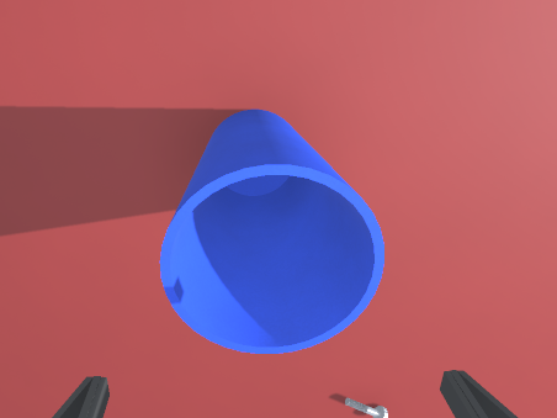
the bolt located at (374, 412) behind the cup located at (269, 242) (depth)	11.1 cm
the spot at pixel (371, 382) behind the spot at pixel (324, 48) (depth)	9.8 cm
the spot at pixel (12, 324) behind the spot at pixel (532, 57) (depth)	3.6 cm
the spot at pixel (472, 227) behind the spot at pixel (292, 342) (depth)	11.2 cm
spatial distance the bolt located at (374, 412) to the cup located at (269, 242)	18.1 cm
